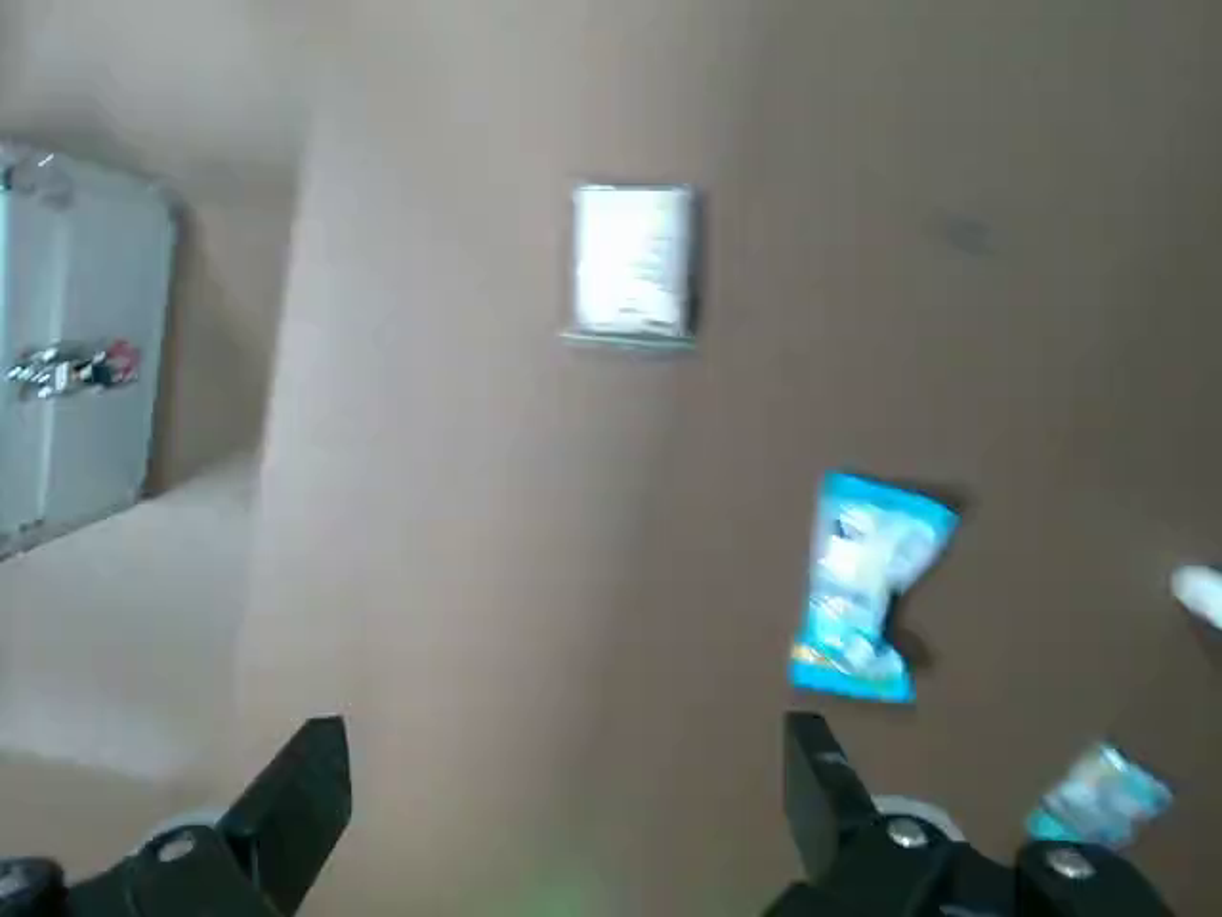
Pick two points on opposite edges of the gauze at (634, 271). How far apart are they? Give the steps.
Actual span ≈ 10.7 cm
Edges: (631, 340), (638, 183)
Apparent span = √((638 - 631)² + (340 - 183)²) = 157 px
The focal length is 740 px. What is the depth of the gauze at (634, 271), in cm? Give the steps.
Depth = focal length · actual span / apparent span = 740 · 10.7 / 157 = 50.4 cm
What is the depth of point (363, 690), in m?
0.624
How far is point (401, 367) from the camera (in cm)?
56.2
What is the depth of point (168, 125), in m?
0.531
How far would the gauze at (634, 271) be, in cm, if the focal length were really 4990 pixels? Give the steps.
Depth = focal length · actual span / apparent span = 4990 · 10.7 / 157 = 340.1 cm
